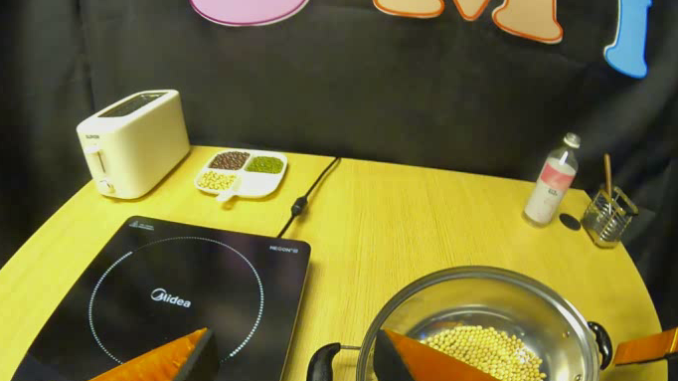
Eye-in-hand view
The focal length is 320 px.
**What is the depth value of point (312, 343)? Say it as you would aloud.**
Eleven inches.

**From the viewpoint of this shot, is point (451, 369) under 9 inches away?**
Yes.

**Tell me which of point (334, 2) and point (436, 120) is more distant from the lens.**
Point (436, 120).

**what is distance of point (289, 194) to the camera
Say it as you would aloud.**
Twenty inches.

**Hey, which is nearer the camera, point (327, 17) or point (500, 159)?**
Point (327, 17).

